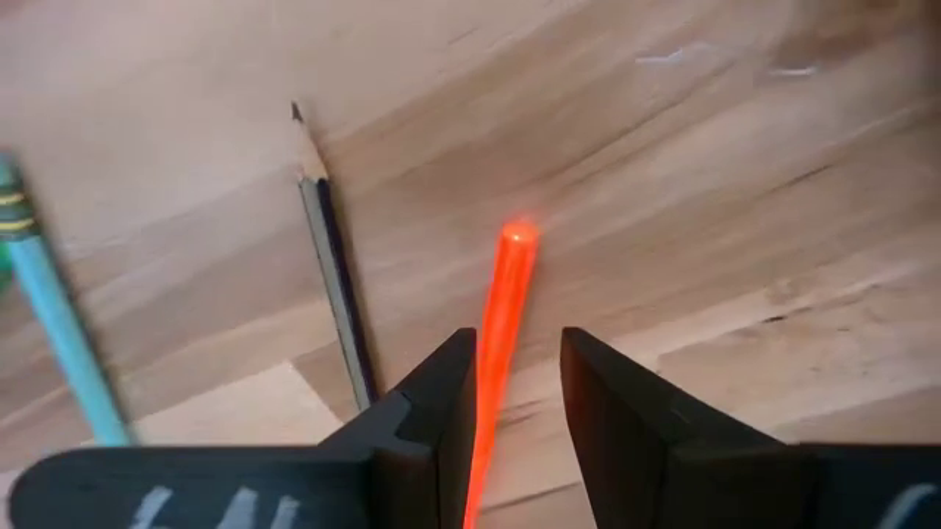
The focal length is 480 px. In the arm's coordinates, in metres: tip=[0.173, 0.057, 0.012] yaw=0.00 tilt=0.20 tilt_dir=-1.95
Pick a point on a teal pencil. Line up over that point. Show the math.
Teal pencil: pixel (53, 307)
Spot straight below the gripper: (525, 295)
Offset right in the image ≈ -0.132 m
Offset up in the image ≈ -0.008 m
Image right, in the arm's axes = (cos(yaw), sin(yaw)) = (cos(0.00), sin(0.00)) = (1.000, 0.000)
Image up, in the arm's axes = (-sin(yaw), cos(yaw)) = (0.000, 1.000)
Move = offset right × image right + offset up × image up = -0.132 × (1.000, 0.000) + (-0.008) × (0.000, 1.000) = (-0.132, -0.008) m
New position = tip + move = (0.173, 0.057) + (-0.132, -0.008) = (0.041, 0.049) m
Length of the move = √((-0.132)² + (-0.008)²) = 0.132 m
Lined up already (within 0.02 m)? 0.132 ≥ 0.02, so no
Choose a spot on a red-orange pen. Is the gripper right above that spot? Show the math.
Red-orange pen: pixel (497, 366)
Spot straight below the gripper: (525, 295)
Offset right in the image ≈ -0.006 m
Offset up in the image ≈ -0.025 m
Image right, in the arm's axes = (cos(yaw), sin(yaw)) = (cos(0.00), sin(0.00)) = (1.000, 0.000)
Image up, in the arm's axes = (-sin(yaw), cos(yaw)) = (0.000, 1.000)
Move = offset right × image right + offset up × image up = -0.006 × (1.000, 0.000) + (-0.025) × (0.000, 1.000) = (-0.006, -0.025) m
New position = tip + move = (0.173, 0.057) + (-0.006, -0.025) = (0.167, 0.032) m
Length of the move = √((-0.006)² + (-0.025)²) = 0.026 m
Lined up (within 0.02 m)? 0.026 ≥ 0.02, so no
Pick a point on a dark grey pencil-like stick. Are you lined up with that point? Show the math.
Dark grey pencil-like stick: pixel (337, 279)
Spot straight below the gripper: (525, 295)
Offset right in the image ≈ -0.050 m
Offset up in the image ≈ 0.003 m
Image right, in the arm's axes = (cos(yaw), sin(yaw)) = (cos(0.00), sin(0.00)) = (1.000, 0.000)
Image up, in the arm's axes = (-sin(yaw), cos(yaw)) = (0.000, 1.000)
Move = offset right × image right + offset up × image up = -0.050 × (1.000, 0.000) + 0.003 × (0.000, 1.000) = (-0.050, 0.003) m
New position = tip + move = (0.173, 0.057) + (-0.050, 0.003) = (0.123, 0.060) m
Length of the move = √((-0.050)² + 0.003²) = 0.050 m
Lined up (within 0.02 m)? 0.050 ≥ 0.02, so no
